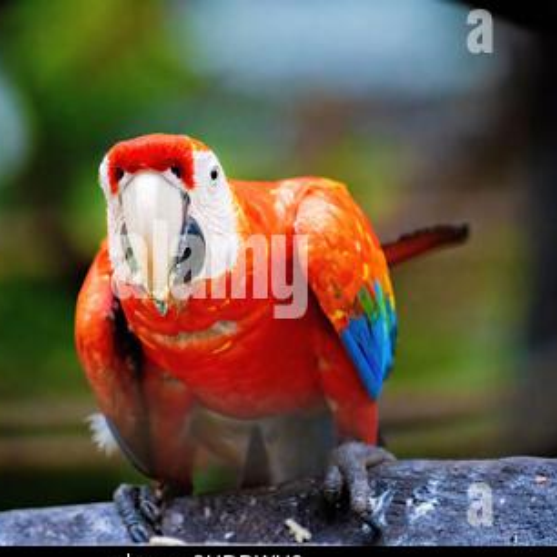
### Please report the distance between the lens and the red parrot at <235, 324>. No need to be exact. Reply in plain English.
From the viewpoint of this photo, the red parrot at <235, 324> is 0.93 metres away.

